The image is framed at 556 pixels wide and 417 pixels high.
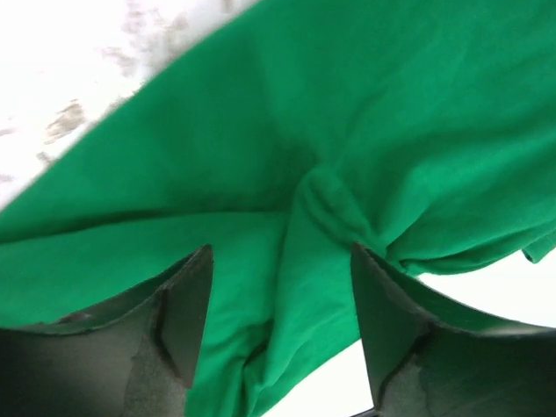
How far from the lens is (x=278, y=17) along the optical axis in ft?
0.455

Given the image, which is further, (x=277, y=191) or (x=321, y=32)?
(x=277, y=191)

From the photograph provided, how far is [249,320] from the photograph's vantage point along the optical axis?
199mm

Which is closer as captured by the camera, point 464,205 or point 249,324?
point 464,205

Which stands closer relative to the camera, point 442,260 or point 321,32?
point 321,32

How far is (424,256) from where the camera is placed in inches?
7.00

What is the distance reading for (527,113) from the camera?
0.173m

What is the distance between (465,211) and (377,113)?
2.83 inches

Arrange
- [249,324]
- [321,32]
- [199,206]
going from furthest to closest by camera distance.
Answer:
1. [249,324]
2. [199,206]
3. [321,32]

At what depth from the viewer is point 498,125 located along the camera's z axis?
0.174m

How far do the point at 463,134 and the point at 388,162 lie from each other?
0.042m

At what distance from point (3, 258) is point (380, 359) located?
0.529 ft

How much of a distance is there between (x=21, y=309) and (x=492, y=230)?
0.759 ft

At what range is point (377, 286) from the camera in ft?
0.343

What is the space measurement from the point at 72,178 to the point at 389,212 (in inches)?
5.90

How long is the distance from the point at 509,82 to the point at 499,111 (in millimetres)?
14

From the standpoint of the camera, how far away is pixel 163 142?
0.155 meters

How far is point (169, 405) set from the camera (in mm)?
93

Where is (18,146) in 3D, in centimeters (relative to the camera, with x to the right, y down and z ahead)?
(-11.2, -2.7, 15.0)

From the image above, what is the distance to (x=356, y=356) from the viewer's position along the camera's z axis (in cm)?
25.6

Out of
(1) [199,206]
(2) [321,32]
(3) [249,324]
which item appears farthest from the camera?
(3) [249,324]

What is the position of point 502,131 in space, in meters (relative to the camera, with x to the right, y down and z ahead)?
(0.116, -0.040, 0.173)

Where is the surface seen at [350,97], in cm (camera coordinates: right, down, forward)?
(3.3, -5.2, 15.9)
